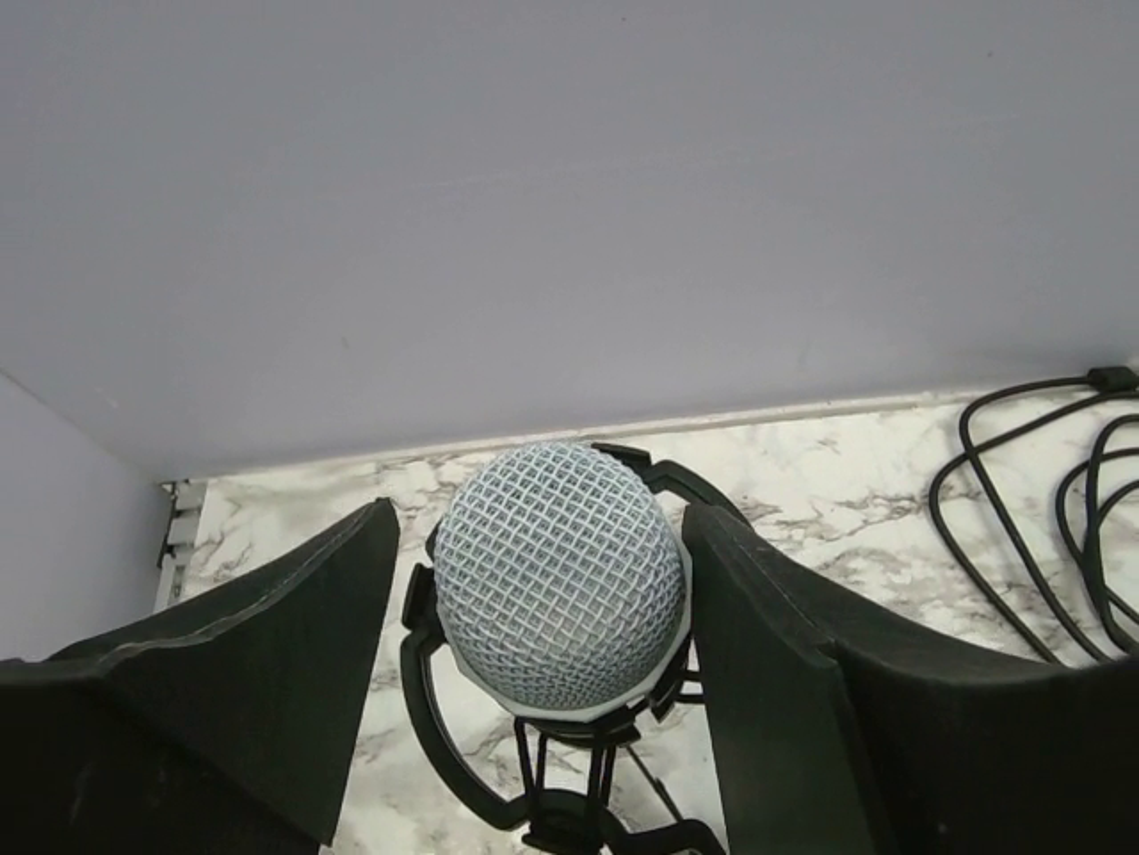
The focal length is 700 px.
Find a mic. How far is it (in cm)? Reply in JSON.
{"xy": [563, 570], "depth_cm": 11.4}
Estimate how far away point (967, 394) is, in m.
0.53
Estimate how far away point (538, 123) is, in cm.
31.6
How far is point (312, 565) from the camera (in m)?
0.11
